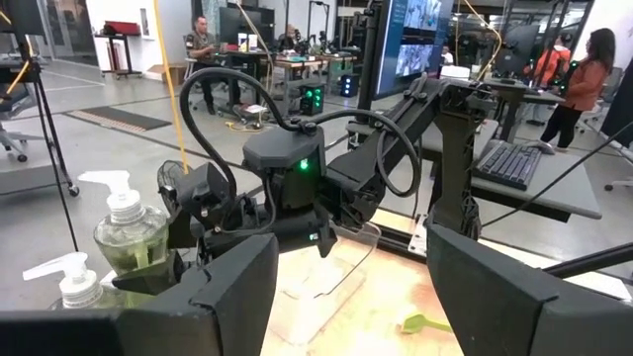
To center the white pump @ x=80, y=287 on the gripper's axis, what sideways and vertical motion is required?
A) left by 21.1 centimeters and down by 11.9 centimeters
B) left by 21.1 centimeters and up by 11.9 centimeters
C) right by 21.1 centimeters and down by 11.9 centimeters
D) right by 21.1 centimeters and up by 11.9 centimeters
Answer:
A
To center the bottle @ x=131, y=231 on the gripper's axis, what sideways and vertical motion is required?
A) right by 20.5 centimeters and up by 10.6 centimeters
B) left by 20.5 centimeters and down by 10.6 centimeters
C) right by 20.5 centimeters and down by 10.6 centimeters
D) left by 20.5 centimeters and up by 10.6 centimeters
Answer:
B
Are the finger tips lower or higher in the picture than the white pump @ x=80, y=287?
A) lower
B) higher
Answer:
B
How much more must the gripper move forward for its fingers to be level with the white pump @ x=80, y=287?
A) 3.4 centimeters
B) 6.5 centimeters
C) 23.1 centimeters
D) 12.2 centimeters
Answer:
D
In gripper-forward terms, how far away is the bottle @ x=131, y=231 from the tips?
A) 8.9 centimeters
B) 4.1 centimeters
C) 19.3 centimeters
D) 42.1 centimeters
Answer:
C
